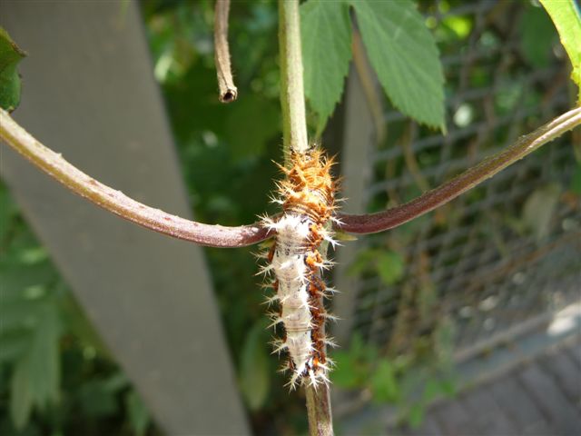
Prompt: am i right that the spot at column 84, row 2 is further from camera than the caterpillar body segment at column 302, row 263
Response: yes

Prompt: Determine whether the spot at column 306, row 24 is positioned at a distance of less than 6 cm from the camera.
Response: no

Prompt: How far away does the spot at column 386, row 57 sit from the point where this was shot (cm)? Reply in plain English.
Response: The estimated depth of the spot at column 386, row 57 from the camera is 15.3 cm.

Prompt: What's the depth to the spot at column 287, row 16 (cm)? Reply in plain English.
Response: The spot at column 287, row 16 lies at roughly 13.1 cm from the camera.

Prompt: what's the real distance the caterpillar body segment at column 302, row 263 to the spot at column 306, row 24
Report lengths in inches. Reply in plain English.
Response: Straight-line distance, the caterpillar body segment at column 302, row 263 to the spot at column 306, row 24: 1.9 in.

